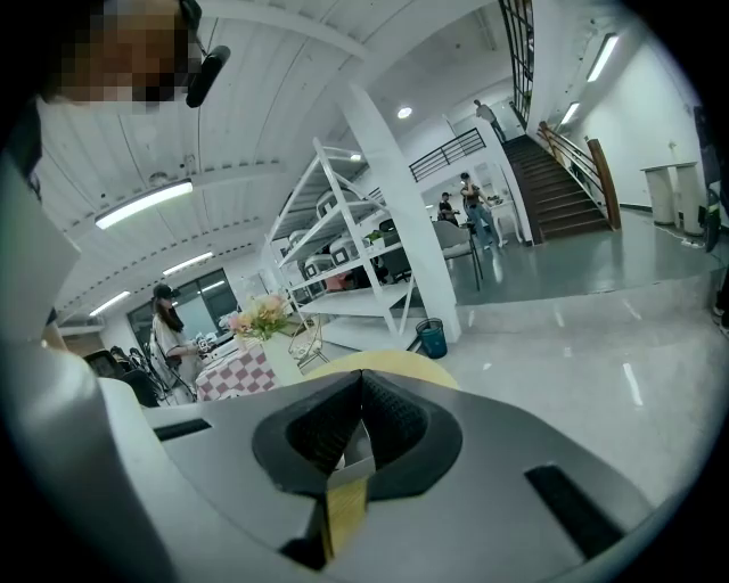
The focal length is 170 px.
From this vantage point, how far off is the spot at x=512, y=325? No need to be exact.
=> 117 centimetres
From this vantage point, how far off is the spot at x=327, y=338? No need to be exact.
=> 248 centimetres
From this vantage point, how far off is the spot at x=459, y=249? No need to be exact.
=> 167 centimetres
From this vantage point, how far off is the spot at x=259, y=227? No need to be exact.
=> 356 centimetres
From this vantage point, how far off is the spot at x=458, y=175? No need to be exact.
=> 518 centimetres
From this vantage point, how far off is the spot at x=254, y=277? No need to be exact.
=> 470 centimetres
